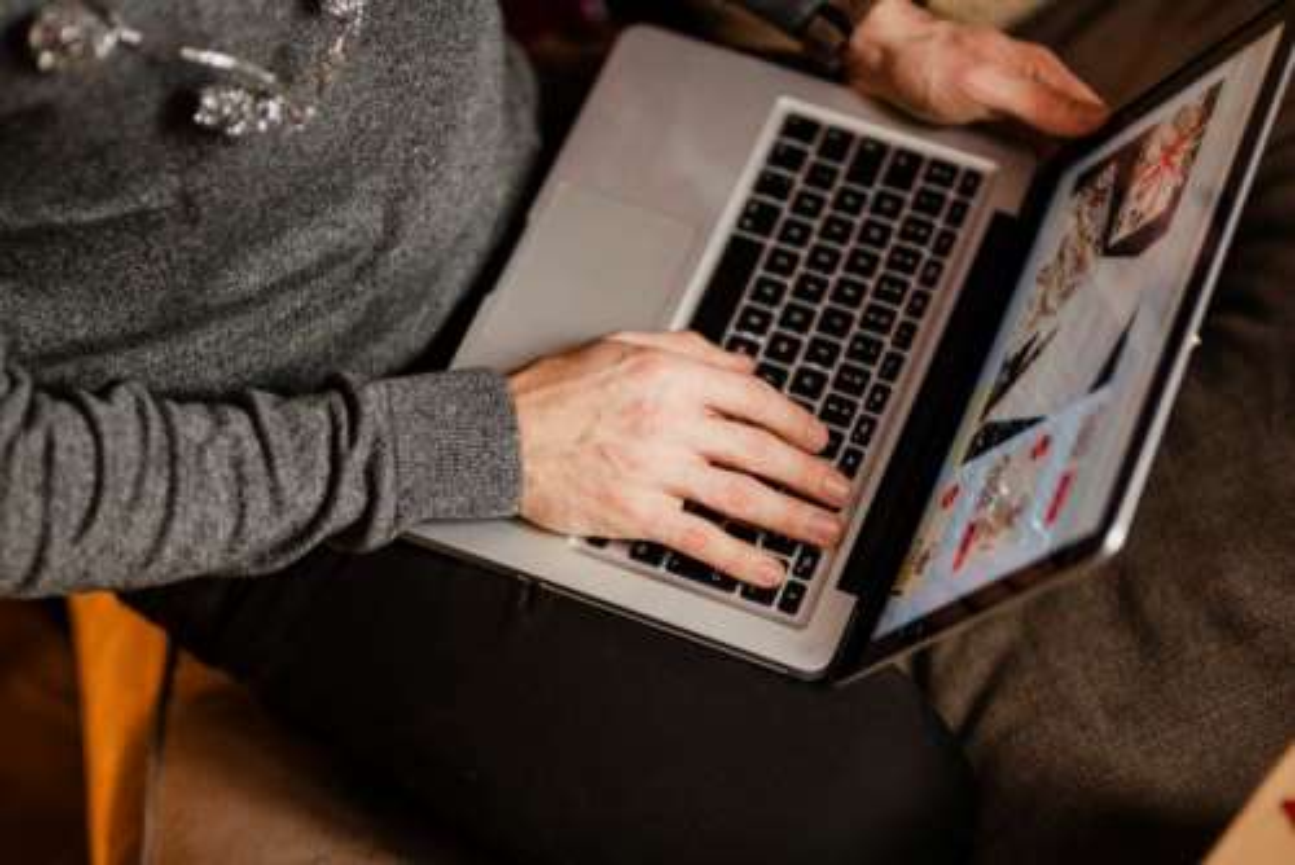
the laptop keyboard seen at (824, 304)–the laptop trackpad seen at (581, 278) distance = 122 mm.
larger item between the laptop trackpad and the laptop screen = The laptop screen.
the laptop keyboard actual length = 240 mm.
